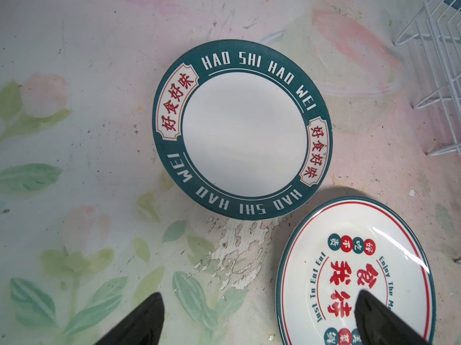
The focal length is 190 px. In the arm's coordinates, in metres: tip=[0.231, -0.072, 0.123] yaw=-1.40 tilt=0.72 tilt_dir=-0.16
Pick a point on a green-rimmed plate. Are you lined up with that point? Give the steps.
Green-rimmed plate: at (242, 130)
Where the gripper would land if it went straight down: (225, 263)
Error right in the picture ≈ 0.012 m
Error up in the picture ≈ 0.132 m
Picture right, in the arm's axes = (cos(yaw), sin(yaw)) = (cos(-1.40), sin(-1.40)) = (0.170, -0.985)
Picture up, in the arm's axes = (-sin(yaw), cos(yaw)) = (0.985, 0.170)
Move = error right × picture right + error up × picture up = 0.012 × (0.170, -0.985) + 0.132 × (0.985, 0.170) = (0.132, 0.011) m
New position = tip + move = (0.231, -0.072) + (0.132, 0.011) = (0.363, -0.061) m
Length of the move = √(0.132² + 0.011²) = 0.132 m
Lined up (within 0.02 m)? 0.132 ≥ 0.02, so no
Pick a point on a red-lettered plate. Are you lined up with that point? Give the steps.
Red-lettered plate: at (348, 268)
Where the gripper would land if it went straight down: (225, 263)
Error right in the picture ≈ 0.146 m
Error up in the picture ≈ -0.012 m
Picture right, in the arm's axes = (cos(yaw), sin(yaw)) = (cos(-1.40), sin(-1.40)) = (0.170, -0.985)
Picture up, in the arm's axes = (-sin(yaw), cos(yaw)) = (0.985, 0.170)
Move = error right × picture right + error up × picture up = 0.146 × (0.170, -0.985) + (-0.012) × (0.985, 0.170) = (0.013, -0.146) m
New position = tip + move = (0.231, -0.072) + (0.013, -0.146) = (0.244, -0.218) m
Length of the move = √(0.013² + (-0.146)²) = 0.147 m
Lined up (within 0.02 m)? 0.147 ≥ 0.02, so no
